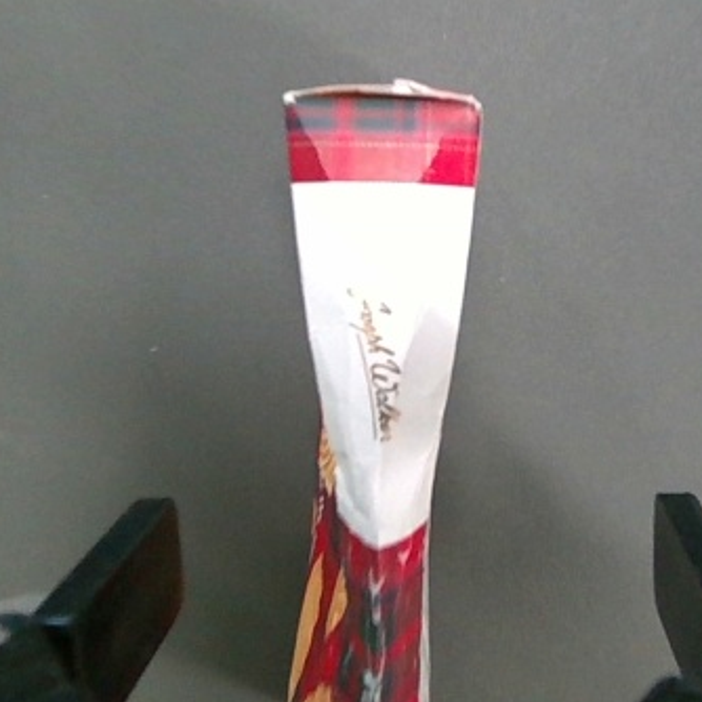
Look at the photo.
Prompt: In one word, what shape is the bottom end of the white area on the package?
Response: Pointed

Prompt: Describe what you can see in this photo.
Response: A narrow red and white package with tartan decoration and a signature printed on its white part is in the middle of the view. It is against a plain grey surface. Dark gripper fingers show at the lower left and right edges.

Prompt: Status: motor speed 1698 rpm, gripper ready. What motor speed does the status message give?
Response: The motor speed is 1698 rpm.

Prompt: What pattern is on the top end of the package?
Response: It has a red and dark tartan check.

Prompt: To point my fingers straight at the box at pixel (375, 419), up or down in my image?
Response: Up, in its own frame.

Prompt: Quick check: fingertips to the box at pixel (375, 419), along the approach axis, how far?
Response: Approximately 0.7 cm.

